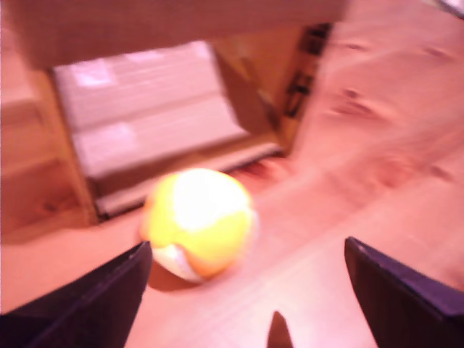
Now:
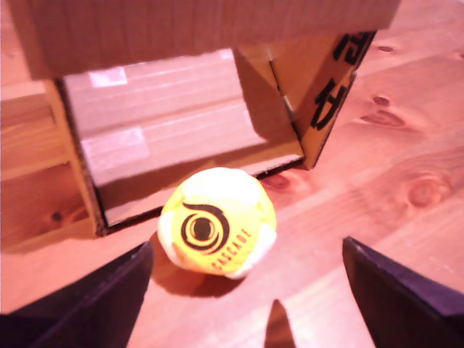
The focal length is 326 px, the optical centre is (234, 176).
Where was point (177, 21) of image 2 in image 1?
[153, 16]
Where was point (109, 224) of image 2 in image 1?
[101, 212]
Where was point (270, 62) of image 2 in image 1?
[244, 59]
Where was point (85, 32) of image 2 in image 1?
[73, 26]
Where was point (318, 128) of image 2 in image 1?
[291, 117]
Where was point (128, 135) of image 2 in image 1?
[115, 129]
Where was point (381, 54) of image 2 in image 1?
[350, 51]
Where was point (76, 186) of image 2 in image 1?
[66, 179]
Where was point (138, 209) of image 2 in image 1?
[128, 197]
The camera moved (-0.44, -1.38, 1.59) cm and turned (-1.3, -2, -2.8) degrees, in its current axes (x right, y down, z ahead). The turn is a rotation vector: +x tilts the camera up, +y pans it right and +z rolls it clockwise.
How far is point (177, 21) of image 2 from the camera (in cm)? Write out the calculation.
In image 1: (153, 16)
Lens distortion: small
Without the rotation = (153, 16) rotated by (1.3, 2, 2.8) degrees = (172, 4)
Shift in y = 4 - 21 = -17 px
Pixels from centre = 4 - 176 = -172 px
Depth = (focal length * move down - pixels from centre * move ahead) / shift = (326 * (-1.38) - (-172) * 1.59) / (-17) = (-449.88 - (-273.48)) / (-17) = -176.4 / (-17) = 10.4 cm
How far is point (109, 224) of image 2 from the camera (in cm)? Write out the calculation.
In image 1: (101, 212)
Lens distortion: small
Without the rotation = (101, 212) rotated by (1.3, 2, 2.8) degrees = (113, 198)
Shift in y = 198 - 224 = -26 px
Pixels from centre = 198 - 176 = 22 px
Depth = (focal length * move down - pixels from centre * move ahead) / shift = (326 * (-1.38) - 22 * 1.59) / (-26) = (-449.88 - 34.98) / (-26) = -484.86 / (-26) = 18.6 cm
